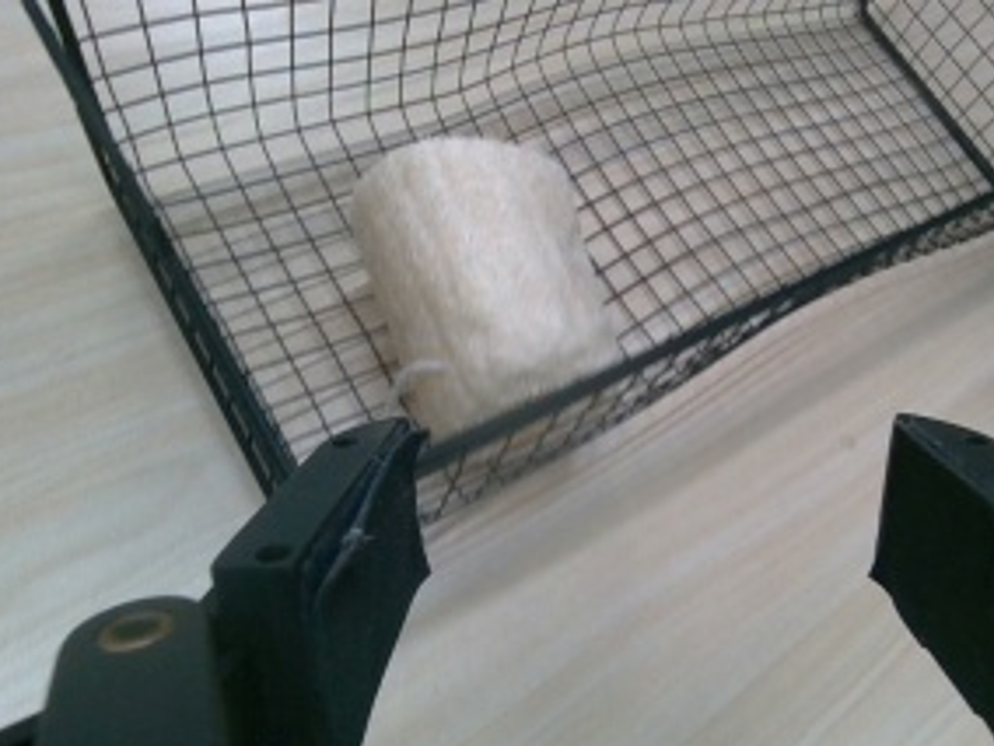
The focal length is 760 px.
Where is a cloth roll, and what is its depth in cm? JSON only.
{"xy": [484, 278], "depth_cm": 19.4}
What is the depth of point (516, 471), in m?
0.244
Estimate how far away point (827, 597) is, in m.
0.261
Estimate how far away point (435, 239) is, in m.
0.197
